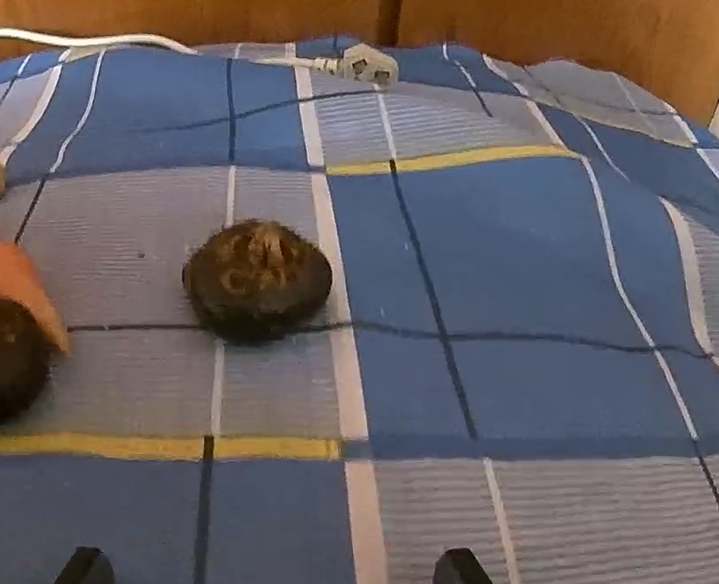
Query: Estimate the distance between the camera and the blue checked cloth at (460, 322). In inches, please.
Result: roughly 7.6 inches
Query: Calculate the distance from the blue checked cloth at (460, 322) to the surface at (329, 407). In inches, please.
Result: roughly 2.5 inches
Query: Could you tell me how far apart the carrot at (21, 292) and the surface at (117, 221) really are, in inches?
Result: roughly 2.5 inches
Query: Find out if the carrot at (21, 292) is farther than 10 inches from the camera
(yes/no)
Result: no
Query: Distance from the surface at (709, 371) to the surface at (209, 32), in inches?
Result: roughly 16.9 inches
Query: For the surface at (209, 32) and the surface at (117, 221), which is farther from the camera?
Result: the surface at (209, 32)
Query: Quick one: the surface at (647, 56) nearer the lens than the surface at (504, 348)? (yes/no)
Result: no
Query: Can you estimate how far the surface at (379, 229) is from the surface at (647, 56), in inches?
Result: roughly 17.3 inches
